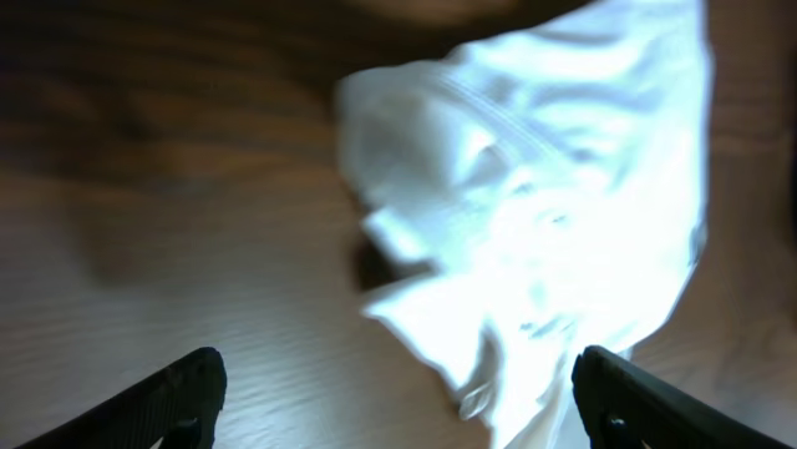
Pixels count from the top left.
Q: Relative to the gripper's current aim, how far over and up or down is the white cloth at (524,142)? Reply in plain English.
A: 0.048 m right and 0.032 m up, roughly.
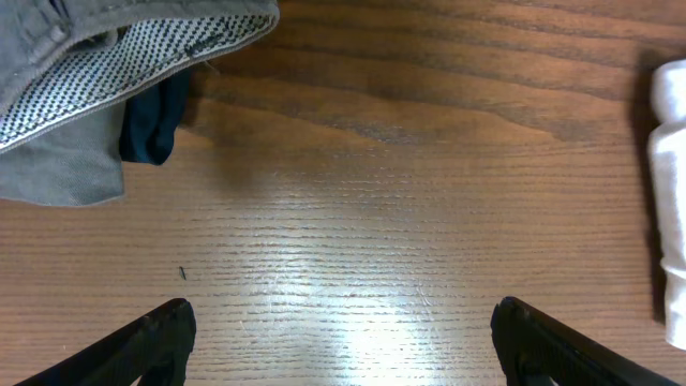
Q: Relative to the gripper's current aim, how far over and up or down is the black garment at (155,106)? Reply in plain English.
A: 0.064 m left and 0.047 m up, roughly.
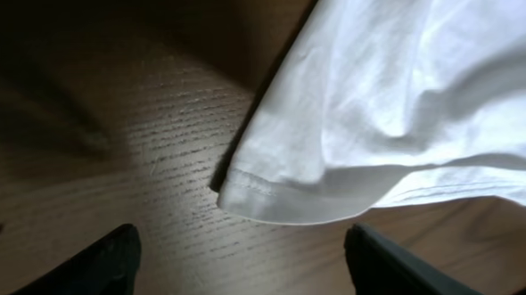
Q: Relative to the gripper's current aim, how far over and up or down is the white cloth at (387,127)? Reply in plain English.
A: 0.080 m right and 0.006 m up, roughly.
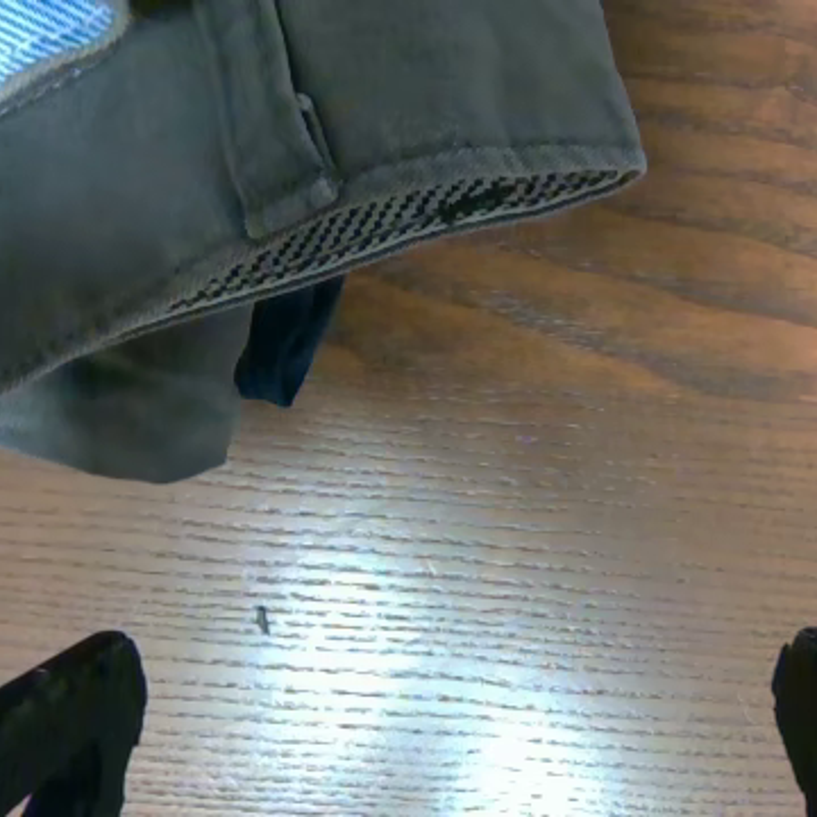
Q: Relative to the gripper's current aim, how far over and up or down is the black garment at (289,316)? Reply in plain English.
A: 0.029 m left and 0.030 m up, roughly.
